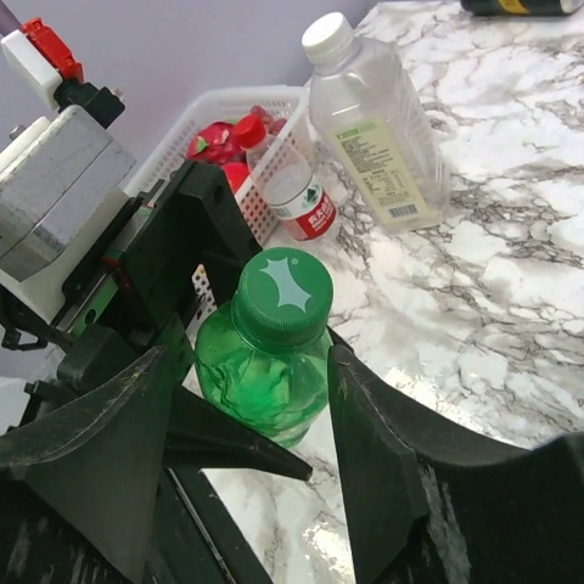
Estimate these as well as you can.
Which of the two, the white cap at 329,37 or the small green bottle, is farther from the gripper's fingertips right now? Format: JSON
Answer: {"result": "white cap"}
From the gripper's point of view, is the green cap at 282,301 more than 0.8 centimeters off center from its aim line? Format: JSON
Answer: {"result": true}
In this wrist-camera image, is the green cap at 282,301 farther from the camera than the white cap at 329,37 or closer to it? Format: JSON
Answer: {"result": "closer"}
